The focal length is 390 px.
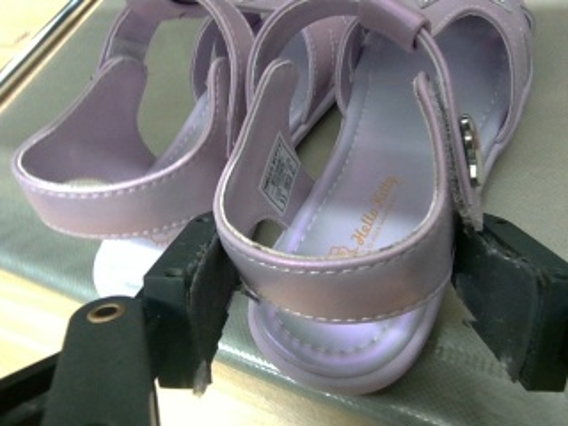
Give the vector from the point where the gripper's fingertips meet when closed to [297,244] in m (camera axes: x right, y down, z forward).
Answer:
(-0.012, 0.004, 0.016)

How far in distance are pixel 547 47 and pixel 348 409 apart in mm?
163

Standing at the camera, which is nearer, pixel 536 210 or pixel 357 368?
pixel 357 368

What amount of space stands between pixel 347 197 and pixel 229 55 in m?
0.06

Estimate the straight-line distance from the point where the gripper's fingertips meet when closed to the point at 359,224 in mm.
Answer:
15

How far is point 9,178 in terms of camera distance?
227 mm

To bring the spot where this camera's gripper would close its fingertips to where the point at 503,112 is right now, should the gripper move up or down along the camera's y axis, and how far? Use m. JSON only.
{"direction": "up", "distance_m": 0.043}

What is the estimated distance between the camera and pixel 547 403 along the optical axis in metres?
0.09

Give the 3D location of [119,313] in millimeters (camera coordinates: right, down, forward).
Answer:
(-26, 16, 64)

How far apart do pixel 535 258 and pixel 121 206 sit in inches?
3.55

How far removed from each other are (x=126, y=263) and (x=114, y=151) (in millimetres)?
42

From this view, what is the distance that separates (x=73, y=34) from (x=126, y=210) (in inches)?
10.52

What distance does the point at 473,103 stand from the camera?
0.454 feet

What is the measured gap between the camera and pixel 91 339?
5.8 cm

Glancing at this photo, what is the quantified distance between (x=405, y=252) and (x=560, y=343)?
30 mm

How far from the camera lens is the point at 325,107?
168 mm

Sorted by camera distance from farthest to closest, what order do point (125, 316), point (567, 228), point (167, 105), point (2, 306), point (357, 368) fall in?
point (167, 105) → point (2, 306) → point (567, 228) → point (357, 368) → point (125, 316)

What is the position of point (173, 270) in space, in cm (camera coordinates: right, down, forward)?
(-1.9, 1.0, 7.0)

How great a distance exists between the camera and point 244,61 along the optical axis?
0.305 ft

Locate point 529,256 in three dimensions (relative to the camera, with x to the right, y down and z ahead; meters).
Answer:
(0.044, 0.008, 0.066)

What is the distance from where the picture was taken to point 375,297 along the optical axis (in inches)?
2.74

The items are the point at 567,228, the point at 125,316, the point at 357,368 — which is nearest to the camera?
the point at 125,316

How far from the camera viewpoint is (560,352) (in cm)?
6.2

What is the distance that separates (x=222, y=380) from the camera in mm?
130

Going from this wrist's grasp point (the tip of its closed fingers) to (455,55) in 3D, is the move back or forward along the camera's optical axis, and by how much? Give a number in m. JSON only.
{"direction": "forward", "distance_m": 0.038}

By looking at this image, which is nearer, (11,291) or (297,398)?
(297,398)
